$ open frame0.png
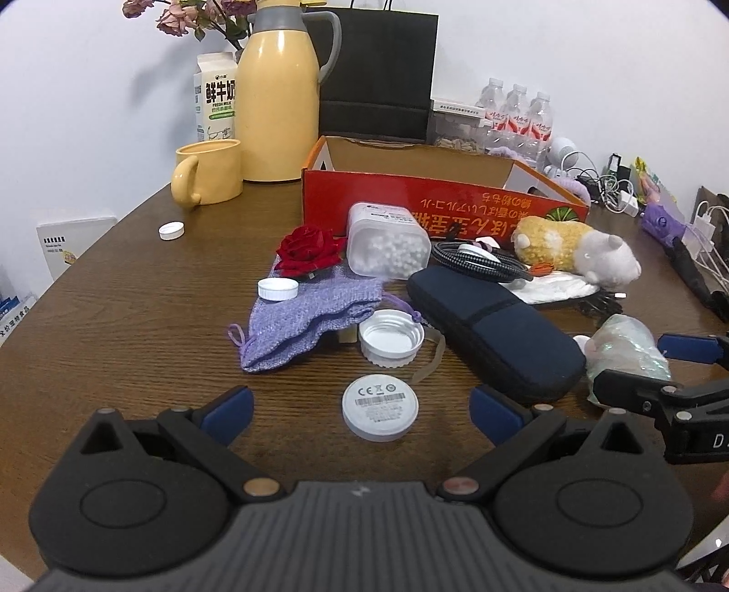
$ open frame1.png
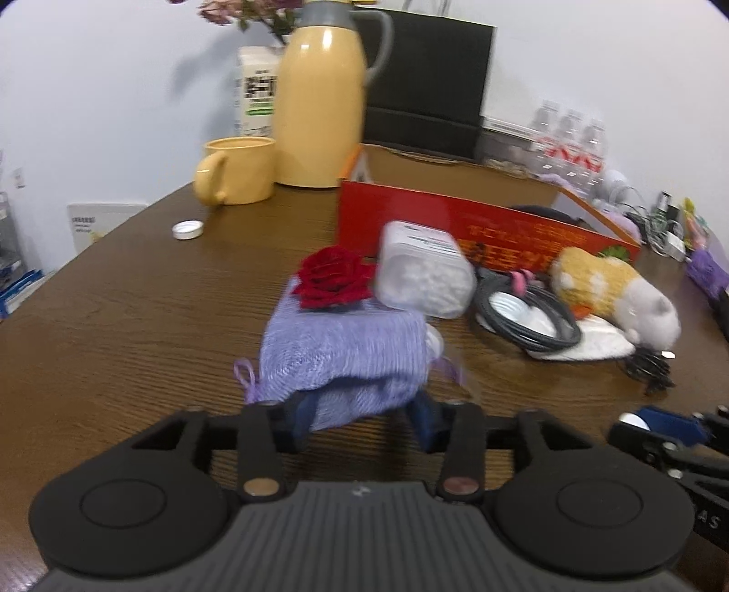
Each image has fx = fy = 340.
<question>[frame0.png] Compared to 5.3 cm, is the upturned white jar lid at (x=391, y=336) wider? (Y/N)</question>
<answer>N.</answer>
